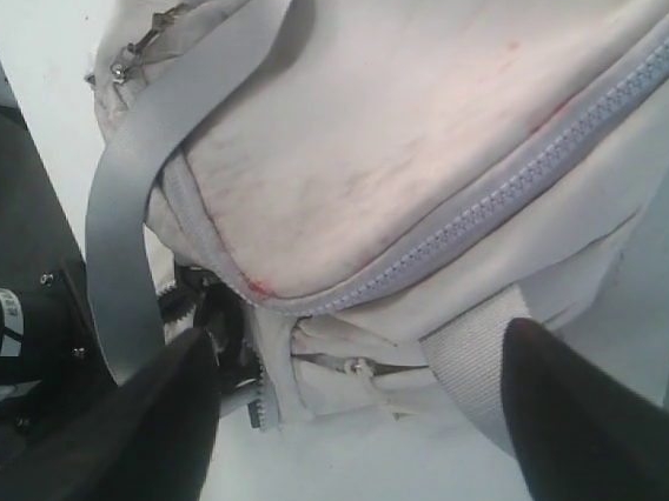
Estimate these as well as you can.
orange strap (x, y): not visible
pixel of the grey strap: (120, 206)
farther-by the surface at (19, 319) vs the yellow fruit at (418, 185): not visible
